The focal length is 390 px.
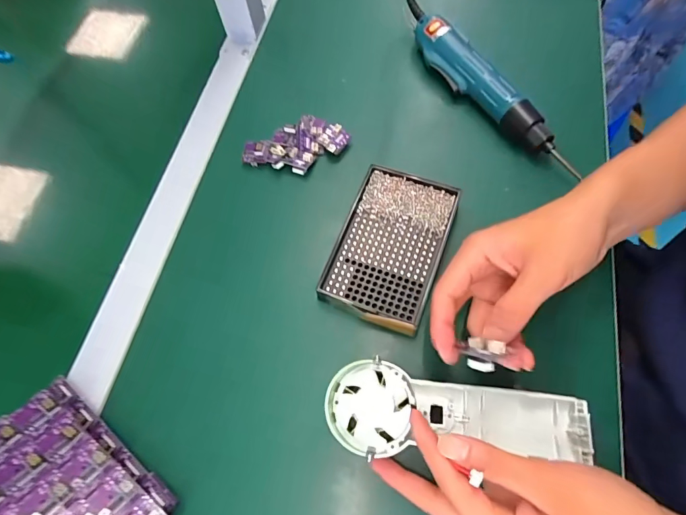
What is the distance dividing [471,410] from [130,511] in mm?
243

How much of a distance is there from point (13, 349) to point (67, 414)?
0.790 meters

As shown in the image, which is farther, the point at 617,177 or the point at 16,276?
the point at 16,276

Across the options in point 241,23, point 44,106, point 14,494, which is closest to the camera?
point 14,494

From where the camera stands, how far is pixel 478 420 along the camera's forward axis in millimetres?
280

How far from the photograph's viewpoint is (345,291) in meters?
0.335

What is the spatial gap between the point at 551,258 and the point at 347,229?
16.8 centimetres

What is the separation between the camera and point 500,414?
281mm

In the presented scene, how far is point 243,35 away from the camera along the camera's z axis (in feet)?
1.550

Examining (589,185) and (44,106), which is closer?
(589,185)

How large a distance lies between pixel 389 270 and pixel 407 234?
1.51 inches

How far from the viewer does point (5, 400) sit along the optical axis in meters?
0.847

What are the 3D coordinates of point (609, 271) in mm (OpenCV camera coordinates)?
(200, 11, 295)

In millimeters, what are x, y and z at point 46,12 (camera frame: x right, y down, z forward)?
(-508, -420, 671)

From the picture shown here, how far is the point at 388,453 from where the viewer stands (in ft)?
0.883

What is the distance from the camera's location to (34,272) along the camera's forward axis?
2.978ft

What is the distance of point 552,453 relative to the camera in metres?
0.270

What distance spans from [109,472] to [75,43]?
771 mm

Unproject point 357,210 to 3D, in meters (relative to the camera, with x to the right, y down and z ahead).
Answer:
(0.013, -0.044, 0.363)

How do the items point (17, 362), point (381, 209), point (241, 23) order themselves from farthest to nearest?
point (17, 362) > point (241, 23) > point (381, 209)

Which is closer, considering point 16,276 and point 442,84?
point 442,84

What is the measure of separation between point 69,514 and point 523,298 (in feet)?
1.067

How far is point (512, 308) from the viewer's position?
0.257 meters
